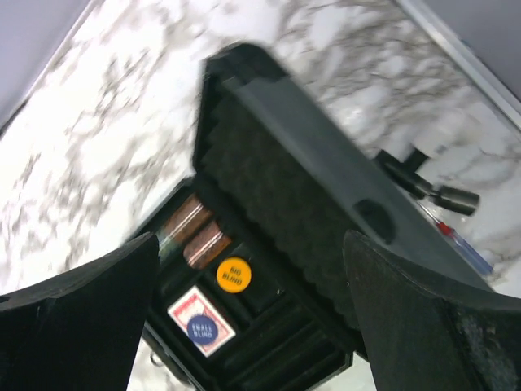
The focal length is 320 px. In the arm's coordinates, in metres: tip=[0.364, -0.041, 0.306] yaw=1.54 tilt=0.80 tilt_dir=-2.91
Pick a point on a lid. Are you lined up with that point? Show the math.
Lid: pixel (279, 166)
Spot straight below the gripper: (297, 204)
Error right in the image ≈ -0.012 m
Error up in the image ≈ 0.033 m
Image right, in the arm's axes = (cos(yaw), sin(yaw)) = (cos(1.54), sin(1.54)) = (0.031, 1.000)
Image up, in the arm's axes = (-sin(yaw), cos(yaw)) = (-1.000, 0.031)
Move = error right × image right + error up × image up = -0.012 × (0.031, 1.000) + 0.033 × (-1.000, 0.031) = (-0.033, -0.011) m
Goal = tip + move = (0.364, -0.041) + (-0.033, -0.011) = (0.331, -0.052) m
Length of the move = √((-0.033)² + (-0.011)²) = 0.035 m
Lined up (within 0.02 m)? 0.035 ≥ 0.02, so no
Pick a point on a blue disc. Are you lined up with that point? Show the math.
Blue disc: pixel (201, 330)
Spot straight below the gripper: (297, 204)
Error right in the image ≈ -0.165 m
Error up in the image ≈ -0.205 m
Image right, in the arm's axes = (cos(yaw), sin(yaw)) = (cos(1.54), sin(1.54)) = (0.031, 1.000)
Image up, in the arm's axes = (-sin(yaw), cos(yaw)) = (-1.000, 0.031)
Move = error right × image right + error up × image up = -0.165 × (0.031, 1.000) + (-0.205) × (-1.000, 0.031) = (0.200, -0.171) m
Goal = tip + move = (0.364, -0.041) + (0.200, -0.171) = (0.564, -0.212) m
Length of the move = √(0.200² + (-0.171)²) = 0.263 m
Lined up (within 0.02 m)? 0.263 ≥ 0.02, so no
